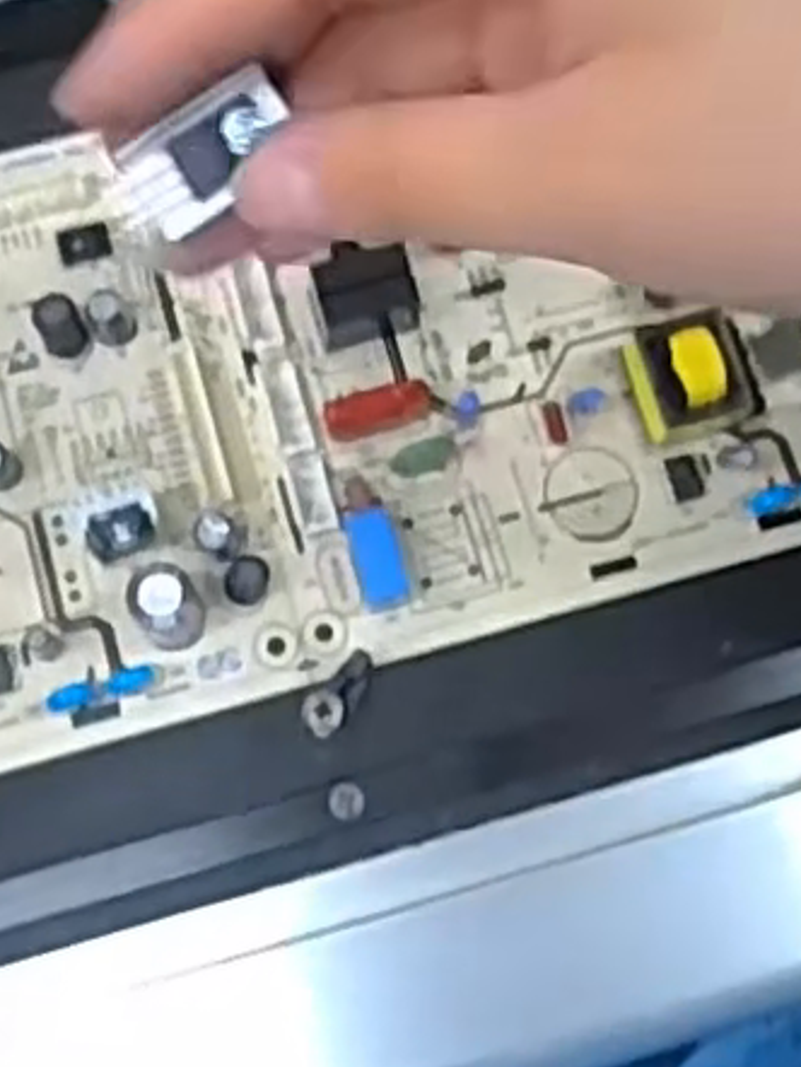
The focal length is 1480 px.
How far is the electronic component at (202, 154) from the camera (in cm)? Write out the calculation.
Endpoints: (122, 214), (288, 105)
Real size: about 2.9 cm
Size in pixels = sqrt((288 - 122)^2 + (214 - 105)^2) = 199 px
Distance = focal length * real size / size in pixels = 1480 * 2.9 / 199 = 21.6 cm
